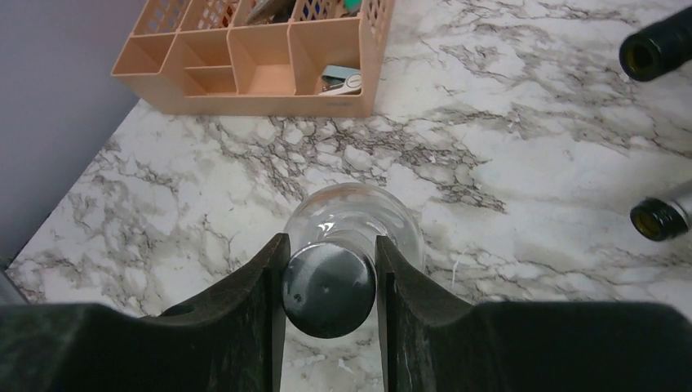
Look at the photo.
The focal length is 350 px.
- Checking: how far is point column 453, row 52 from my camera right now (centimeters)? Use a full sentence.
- In camera coordinates, point column 453, row 52 has a depth of 41.8 cm.
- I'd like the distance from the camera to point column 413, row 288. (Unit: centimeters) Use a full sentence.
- From where the picture was taken, point column 413, row 288 is about 8.9 cm away.
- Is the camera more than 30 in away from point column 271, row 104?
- no
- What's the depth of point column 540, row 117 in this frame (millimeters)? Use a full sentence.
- The camera sees point column 540, row 117 at a depth of 359 mm.
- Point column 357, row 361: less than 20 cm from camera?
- no
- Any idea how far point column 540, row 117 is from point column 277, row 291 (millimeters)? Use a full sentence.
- The distance from point column 540, row 117 to point column 277, row 291 is 350 mm.
